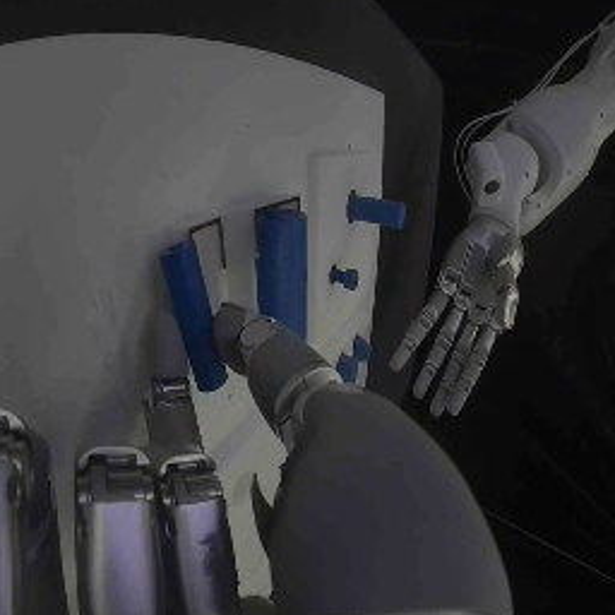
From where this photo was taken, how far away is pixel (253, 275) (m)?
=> approx. 0.185 meters
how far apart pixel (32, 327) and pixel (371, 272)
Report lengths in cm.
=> approx. 32.3 centimeters
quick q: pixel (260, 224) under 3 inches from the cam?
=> no
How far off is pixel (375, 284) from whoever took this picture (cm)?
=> approx. 39.9 centimeters
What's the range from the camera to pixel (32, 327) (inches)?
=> approx. 3.3 inches
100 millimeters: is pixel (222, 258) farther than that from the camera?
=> yes
